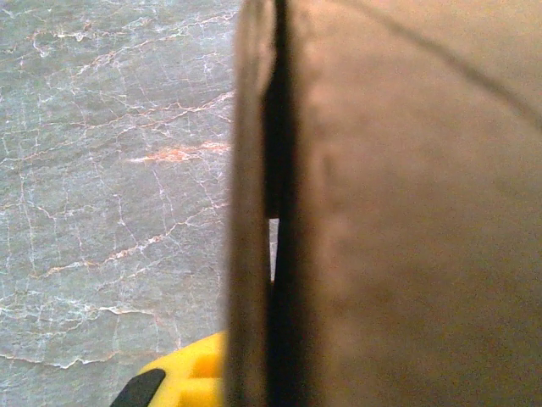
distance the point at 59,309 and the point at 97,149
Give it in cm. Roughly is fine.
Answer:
About 9 centimetres apart.
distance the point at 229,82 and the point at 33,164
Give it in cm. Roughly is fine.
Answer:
About 12 centimetres apart.
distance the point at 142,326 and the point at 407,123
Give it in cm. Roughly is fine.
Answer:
About 17 centimetres apart.
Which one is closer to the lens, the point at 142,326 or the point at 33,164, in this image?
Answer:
Pretty sure it's the point at 142,326.
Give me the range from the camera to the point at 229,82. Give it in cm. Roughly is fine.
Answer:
Roughly 21 centimetres.
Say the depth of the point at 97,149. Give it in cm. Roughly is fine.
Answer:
It's 19 centimetres away.
